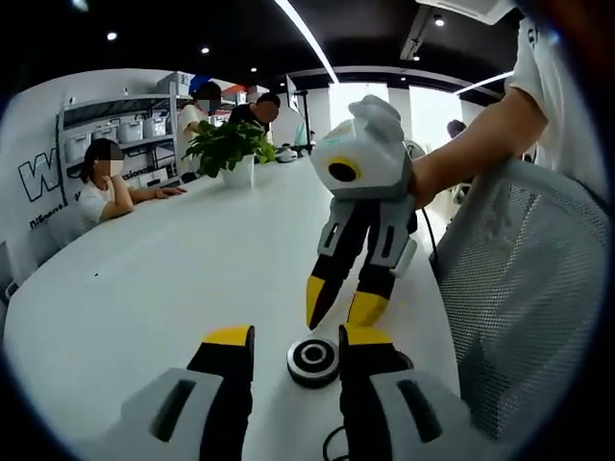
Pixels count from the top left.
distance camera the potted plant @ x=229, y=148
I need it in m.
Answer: ~0.687 m.
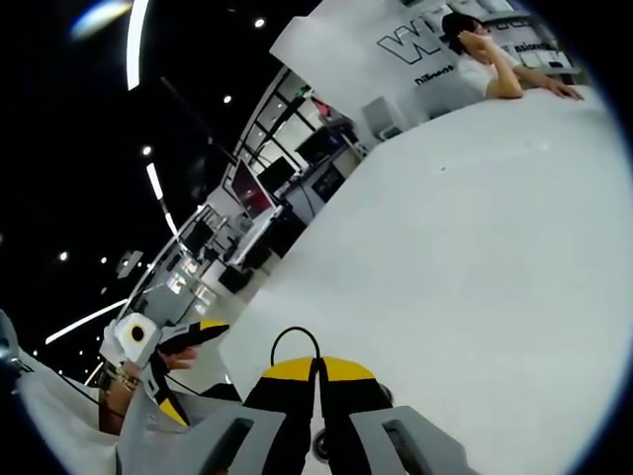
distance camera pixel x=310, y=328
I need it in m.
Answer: ~0.321 m.
